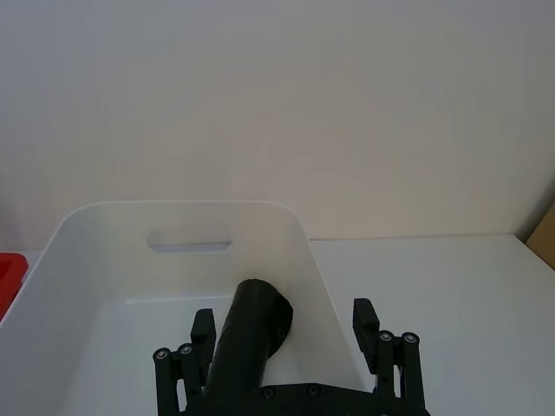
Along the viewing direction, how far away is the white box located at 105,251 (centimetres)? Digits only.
31.2
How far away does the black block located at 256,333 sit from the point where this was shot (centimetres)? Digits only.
29.7
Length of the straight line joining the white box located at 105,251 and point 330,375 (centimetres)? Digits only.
22.3
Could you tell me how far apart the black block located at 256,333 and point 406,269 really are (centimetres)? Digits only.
23.4
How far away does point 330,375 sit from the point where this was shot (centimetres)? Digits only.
23.5
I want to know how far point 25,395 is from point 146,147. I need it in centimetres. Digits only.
22.9
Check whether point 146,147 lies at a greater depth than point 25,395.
yes
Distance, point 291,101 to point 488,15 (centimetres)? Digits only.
20.5
